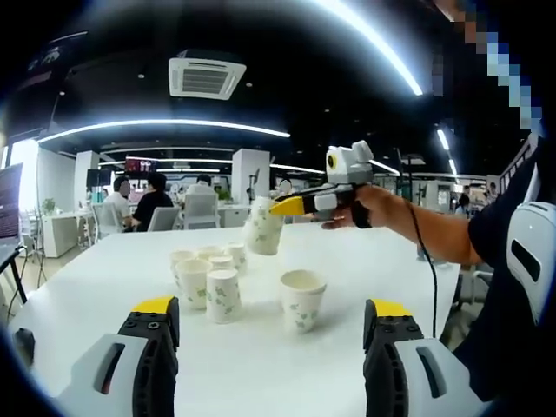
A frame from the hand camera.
The distance from the camera to the spot at pixel 336,143 is 4.5 m.
The scene depth at the spot at pixel 144,152 is 4.5 m.
Along the camera's viewing axis, the spot at pixel 366,145 is 0.3 m out.
Along the optical axis, the spot at pixel 188,172 is offset behind the spot at pixel 347,80 by 3.2 m.
In camera coordinates, the spot at pixel 172,147 has a depth of 4.7 m.
The spot at pixel 222,182 is at a depth of 5.3 m.
